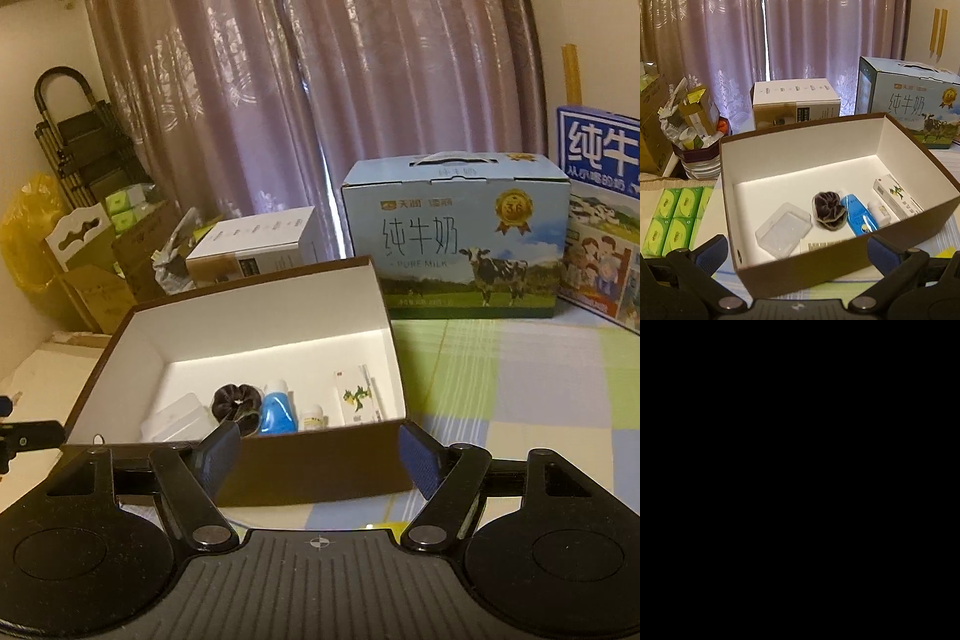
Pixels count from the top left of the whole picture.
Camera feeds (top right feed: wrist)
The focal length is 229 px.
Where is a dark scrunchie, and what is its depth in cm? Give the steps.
Pixel: (828, 206)
Opposite edges: (819, 192), (838, 229)
Apparent size = sqrt((838 - 819)**2 + (229 - 192)**2) = 42 px
Real size ~ 7.0 cm
Depth = focal length * real size / apparent size = 229 * 7.0 / 42 = 38.2 cm
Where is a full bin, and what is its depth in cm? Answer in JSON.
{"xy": [694, 140], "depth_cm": 90.5}
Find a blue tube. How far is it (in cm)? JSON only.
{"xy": [858, 214], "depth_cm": 38.2}
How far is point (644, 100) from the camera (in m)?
0.80
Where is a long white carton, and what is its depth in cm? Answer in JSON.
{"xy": [897, 196], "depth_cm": 39.7}
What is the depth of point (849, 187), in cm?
45.1
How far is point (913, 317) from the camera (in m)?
0.05
